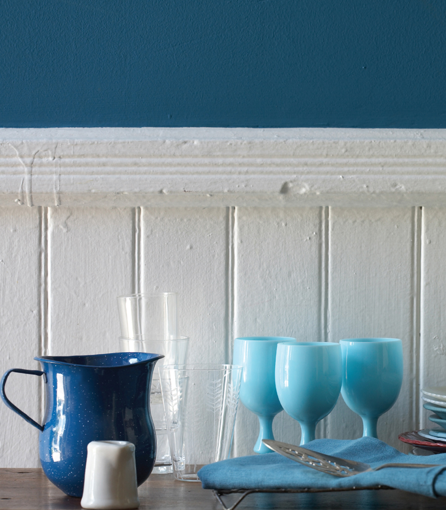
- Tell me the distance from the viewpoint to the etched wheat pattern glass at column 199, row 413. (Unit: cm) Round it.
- 92 centimetres from the camera.
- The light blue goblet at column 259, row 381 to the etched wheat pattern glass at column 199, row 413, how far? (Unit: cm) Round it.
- roughly 10 centimetres
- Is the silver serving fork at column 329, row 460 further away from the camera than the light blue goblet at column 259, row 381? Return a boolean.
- false
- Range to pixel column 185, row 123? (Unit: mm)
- Its depth is about 1077 millimetres.
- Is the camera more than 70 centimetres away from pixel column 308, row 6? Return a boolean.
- true
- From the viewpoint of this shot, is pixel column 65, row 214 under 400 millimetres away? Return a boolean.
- false
